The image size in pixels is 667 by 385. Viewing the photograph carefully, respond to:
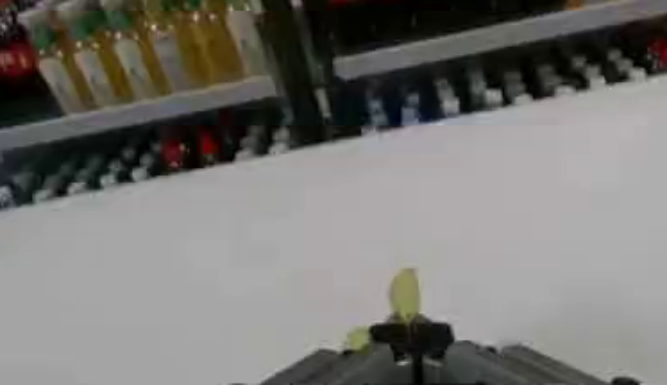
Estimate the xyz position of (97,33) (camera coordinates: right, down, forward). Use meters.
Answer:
(-0.424, -0.288, 1.129)

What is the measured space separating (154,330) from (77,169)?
3.442ft

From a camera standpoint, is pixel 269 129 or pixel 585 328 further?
pixel 269 129

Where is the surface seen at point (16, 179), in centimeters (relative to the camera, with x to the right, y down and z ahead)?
(-66.5, -2.5, 132.7)

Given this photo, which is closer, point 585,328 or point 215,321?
point 585,328

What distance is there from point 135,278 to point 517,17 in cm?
80.9

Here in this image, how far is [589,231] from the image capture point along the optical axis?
1.302ft

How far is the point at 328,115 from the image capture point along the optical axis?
1.04 m

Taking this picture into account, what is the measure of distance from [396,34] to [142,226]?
2.173 ft

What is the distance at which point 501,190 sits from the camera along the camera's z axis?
46.9cm

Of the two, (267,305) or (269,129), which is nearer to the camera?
(267,305)

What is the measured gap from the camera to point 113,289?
48.5cm

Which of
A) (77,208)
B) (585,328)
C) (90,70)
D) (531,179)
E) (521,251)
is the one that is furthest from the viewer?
(90,70)

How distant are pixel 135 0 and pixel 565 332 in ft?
3.34

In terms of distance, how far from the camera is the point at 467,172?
1.661 feet

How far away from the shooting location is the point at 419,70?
4.125 ft

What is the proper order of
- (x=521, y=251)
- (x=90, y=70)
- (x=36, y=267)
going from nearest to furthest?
(x=521, y=251) → (x=36, y=267) → (x=90, y=70)

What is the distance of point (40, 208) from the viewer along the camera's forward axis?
650mm

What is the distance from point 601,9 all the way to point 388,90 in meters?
0.45

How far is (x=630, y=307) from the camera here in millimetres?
329

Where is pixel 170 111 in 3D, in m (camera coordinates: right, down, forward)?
(-0.297, -0.148, 1.139)

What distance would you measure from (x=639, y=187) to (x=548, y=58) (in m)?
0.88

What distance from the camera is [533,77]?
1.19m
